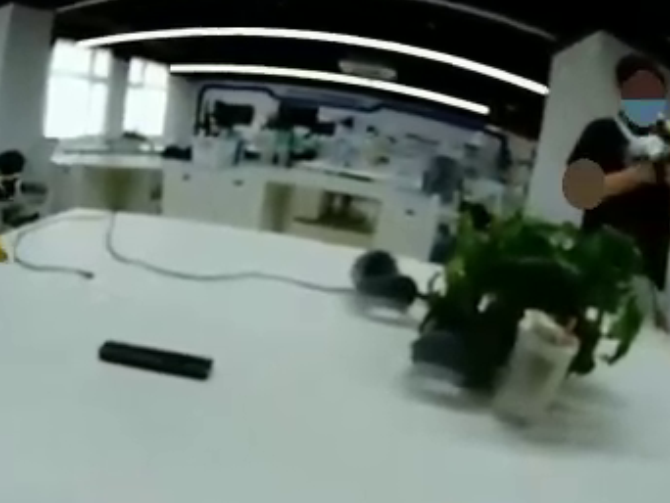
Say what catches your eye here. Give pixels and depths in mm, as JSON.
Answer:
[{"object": "remote control", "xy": [155, 359], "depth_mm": 456}]

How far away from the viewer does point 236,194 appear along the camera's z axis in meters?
2.770

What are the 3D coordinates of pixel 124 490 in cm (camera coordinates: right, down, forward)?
(-17.5, 19.4, 27.0)

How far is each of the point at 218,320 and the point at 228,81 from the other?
4.629 m

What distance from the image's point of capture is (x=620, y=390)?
0.622 m

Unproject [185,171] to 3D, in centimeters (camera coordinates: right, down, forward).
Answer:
(-103.9, -60.0, 277.6)

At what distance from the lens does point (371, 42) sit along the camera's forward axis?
398.1 cm

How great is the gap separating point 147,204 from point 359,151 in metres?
2.169

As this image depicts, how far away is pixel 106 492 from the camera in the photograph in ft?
0.859

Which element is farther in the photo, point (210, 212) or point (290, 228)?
point (290, 228)

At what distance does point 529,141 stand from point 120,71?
4.768 meters

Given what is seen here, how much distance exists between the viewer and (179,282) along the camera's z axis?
0.732m

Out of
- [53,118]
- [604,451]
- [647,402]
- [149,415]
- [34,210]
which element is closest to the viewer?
[149,415]

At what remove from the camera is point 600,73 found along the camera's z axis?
2.359m

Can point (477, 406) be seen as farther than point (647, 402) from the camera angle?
No

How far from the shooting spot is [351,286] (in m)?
0.869

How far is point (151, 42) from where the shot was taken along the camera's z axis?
4.390m

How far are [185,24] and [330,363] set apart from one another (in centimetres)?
466.9
